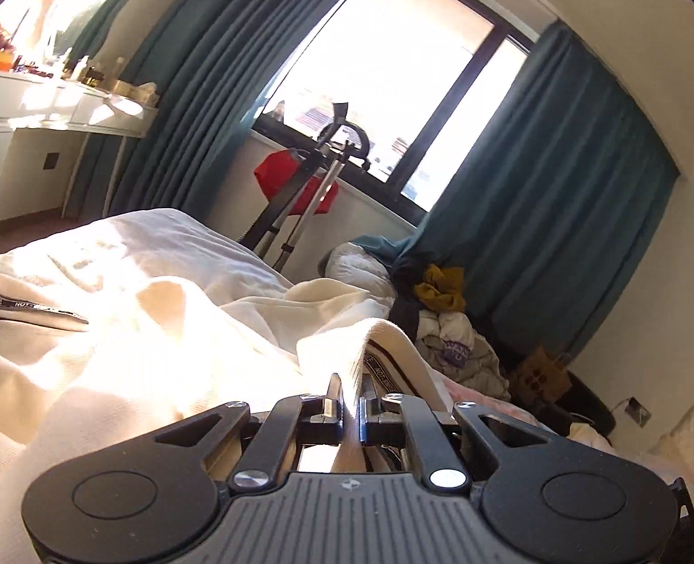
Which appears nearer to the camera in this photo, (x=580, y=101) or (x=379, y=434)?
(x=379, y=434)

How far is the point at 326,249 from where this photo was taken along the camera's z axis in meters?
1.599

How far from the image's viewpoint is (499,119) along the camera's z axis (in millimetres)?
1336

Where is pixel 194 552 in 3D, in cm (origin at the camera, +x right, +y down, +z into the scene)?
(-2.6, 4.5, 3.8)

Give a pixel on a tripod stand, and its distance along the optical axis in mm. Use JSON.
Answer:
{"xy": [321, 191], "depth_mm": 1269}

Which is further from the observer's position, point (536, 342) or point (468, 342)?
point (536, 342)

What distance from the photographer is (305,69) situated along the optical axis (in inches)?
58.72

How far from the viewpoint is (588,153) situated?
1.401 metres

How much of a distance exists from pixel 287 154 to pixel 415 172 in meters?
0.700

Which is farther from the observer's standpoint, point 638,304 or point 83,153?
point 638,304

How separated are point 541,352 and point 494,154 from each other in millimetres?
1017

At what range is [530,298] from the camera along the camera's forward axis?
1642mm

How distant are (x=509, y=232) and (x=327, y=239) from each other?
2.988 feet

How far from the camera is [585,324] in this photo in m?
1.698

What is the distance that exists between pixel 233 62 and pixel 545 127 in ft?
5.140

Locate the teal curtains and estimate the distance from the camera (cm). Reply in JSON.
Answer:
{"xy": [550, 190], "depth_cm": 146.8}

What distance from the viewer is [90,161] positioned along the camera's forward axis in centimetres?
131.3

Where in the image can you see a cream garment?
(145, 329)

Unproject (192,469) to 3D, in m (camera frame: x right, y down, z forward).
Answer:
(-0.035, 0.041, 0.060)

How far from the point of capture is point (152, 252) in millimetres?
406

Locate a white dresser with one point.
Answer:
(55, 104)
